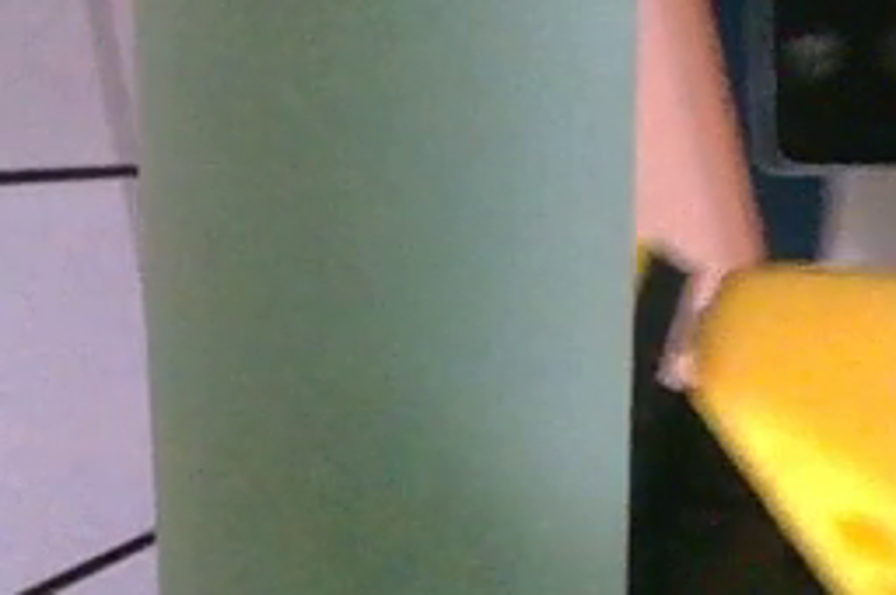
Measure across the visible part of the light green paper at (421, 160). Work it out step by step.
Real span ~ 1.7 cm
Opposite edges: (145, 160), (628, 160)
Span in pixels = 628 - 145 = 483 px
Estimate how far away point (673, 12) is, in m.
0.704
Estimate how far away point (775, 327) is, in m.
0.152
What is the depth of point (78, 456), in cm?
35.3
